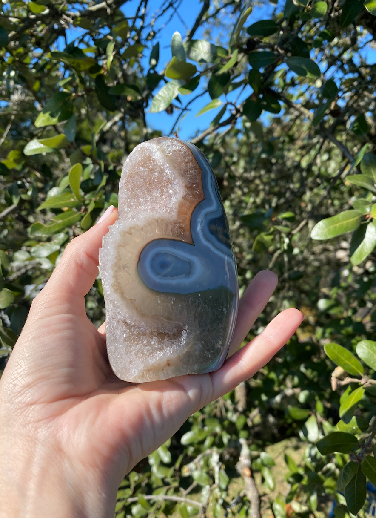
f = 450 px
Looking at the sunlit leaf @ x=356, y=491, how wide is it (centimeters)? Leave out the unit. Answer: 2.0
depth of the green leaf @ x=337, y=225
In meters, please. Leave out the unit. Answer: 0.444
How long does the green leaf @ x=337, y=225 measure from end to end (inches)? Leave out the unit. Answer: 2.1
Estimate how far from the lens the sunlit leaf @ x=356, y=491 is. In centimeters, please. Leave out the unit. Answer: 40.4
